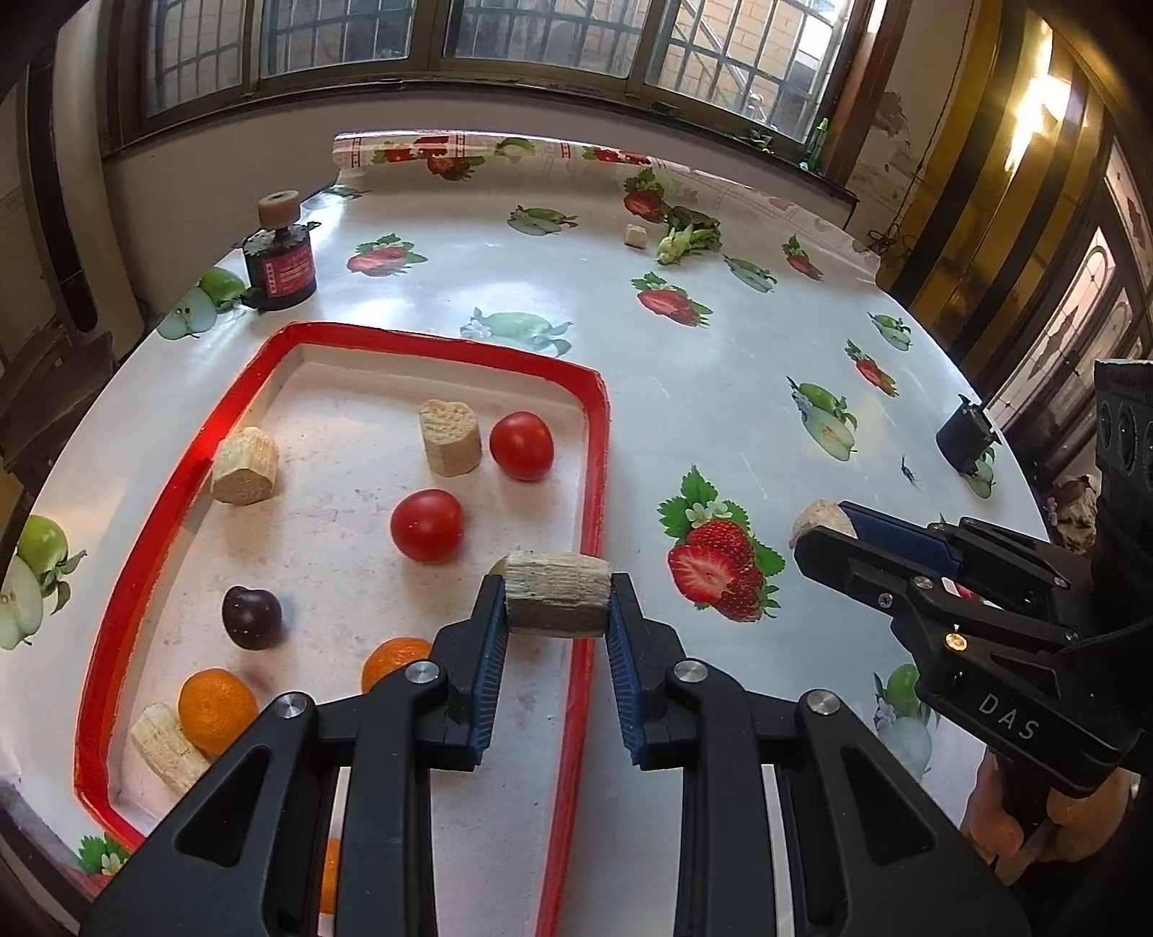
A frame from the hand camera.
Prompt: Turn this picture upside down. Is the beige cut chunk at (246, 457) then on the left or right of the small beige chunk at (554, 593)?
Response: right

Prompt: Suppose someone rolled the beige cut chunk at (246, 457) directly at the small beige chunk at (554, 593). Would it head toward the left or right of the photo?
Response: right

